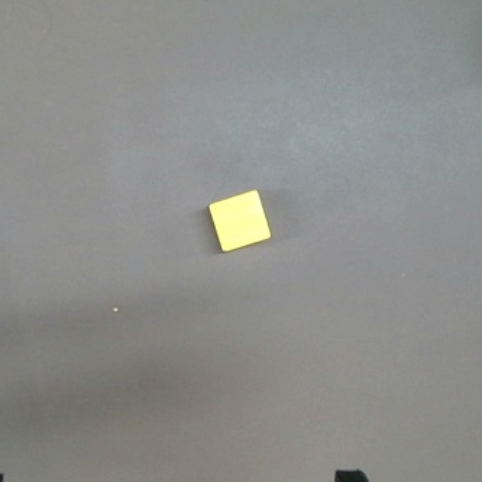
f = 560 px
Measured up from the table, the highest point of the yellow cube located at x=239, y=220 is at 3.8 centimetres.
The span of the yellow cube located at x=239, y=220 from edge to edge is 5.2 centimetres.
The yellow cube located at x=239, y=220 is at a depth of 55.8 centimetres.
